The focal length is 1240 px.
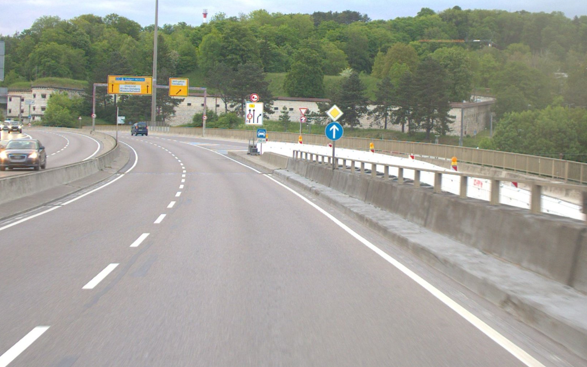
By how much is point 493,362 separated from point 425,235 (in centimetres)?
1056

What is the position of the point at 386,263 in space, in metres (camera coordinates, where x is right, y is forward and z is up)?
(1.25, 16.63, -1.07)

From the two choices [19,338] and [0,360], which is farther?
[19,338]

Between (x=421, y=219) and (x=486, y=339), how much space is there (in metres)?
12.9

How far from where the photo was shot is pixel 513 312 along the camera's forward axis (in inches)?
466

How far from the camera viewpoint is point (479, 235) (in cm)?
1762

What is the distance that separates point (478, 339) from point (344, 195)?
75.0ft

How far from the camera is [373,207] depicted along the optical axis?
2754 centimetres

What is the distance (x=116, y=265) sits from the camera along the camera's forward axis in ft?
52.9

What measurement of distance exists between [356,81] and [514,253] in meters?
25.1

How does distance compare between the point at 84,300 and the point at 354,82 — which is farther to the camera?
the point at 354,82

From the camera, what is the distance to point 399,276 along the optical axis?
588 inches

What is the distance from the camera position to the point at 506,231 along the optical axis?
52.0 ft

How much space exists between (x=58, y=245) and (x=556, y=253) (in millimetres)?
8856

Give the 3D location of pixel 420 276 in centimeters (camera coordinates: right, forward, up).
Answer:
(153, 1498, -112)

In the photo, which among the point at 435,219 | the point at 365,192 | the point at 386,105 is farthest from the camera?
the point at 386,105

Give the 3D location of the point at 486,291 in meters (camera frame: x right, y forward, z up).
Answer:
(2.09, 13.46, -1.16)

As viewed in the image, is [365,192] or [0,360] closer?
[0,360]

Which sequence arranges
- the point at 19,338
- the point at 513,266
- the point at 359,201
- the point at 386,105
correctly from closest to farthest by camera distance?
the point at 19,338
the point at 513,266
the point at 359,201
the point at 386,105

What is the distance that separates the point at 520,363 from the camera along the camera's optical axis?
29.4 ft

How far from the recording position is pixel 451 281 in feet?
47.5

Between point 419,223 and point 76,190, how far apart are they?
17.3 meters

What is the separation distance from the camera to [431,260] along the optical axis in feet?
56.3
